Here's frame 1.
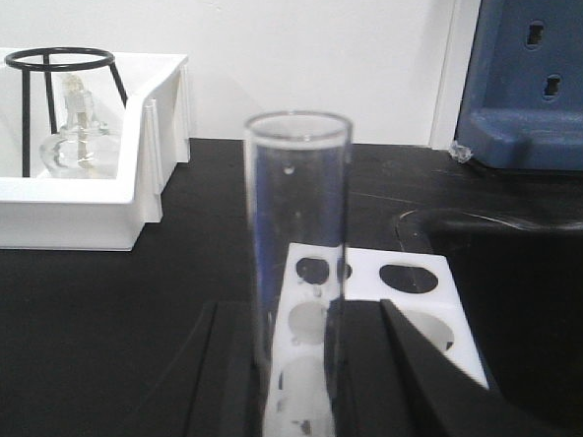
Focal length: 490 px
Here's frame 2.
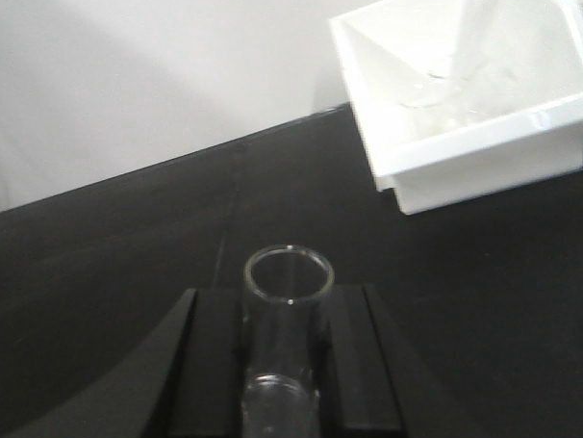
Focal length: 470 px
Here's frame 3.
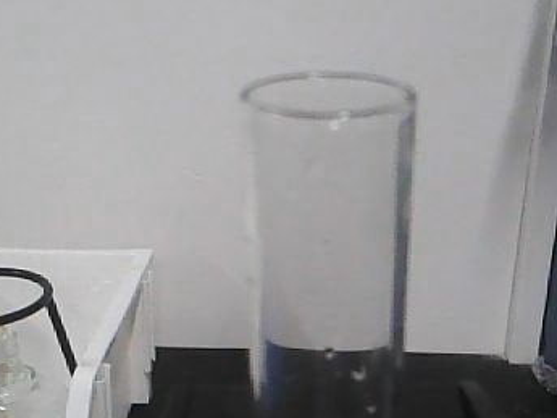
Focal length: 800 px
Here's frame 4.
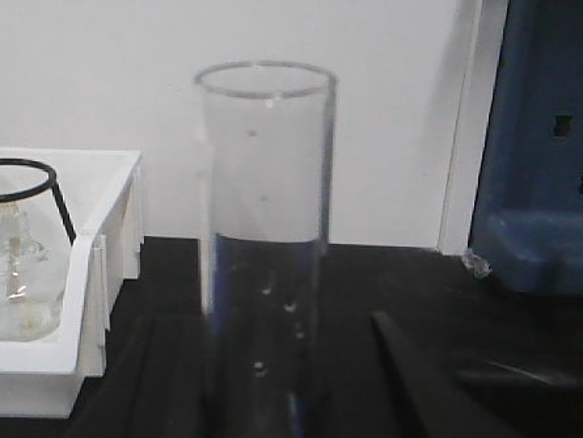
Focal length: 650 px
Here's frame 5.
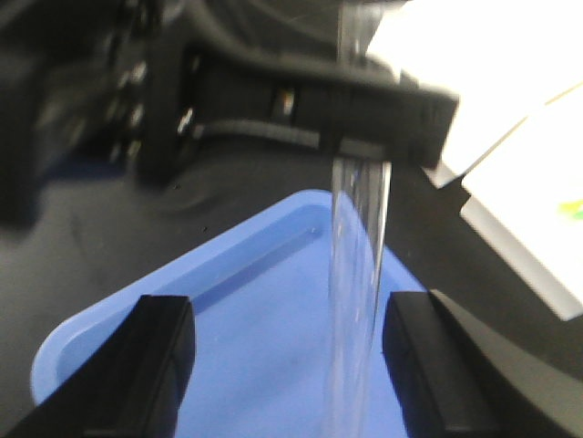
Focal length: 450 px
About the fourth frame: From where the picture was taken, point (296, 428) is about 9.9 cm away.
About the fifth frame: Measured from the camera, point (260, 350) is 35.1 cm away.
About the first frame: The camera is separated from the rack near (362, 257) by 25.5 cm.
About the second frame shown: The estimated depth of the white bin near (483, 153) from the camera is 32.6 cm.
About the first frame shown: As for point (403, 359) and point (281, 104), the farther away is point (281, 104).
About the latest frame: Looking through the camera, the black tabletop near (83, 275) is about 36.1 cm away.
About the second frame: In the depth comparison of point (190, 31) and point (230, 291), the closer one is point (230, 291).
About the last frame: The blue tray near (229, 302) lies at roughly 36.9 cm from the camera.
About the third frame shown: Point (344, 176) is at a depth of 9.5 cm.
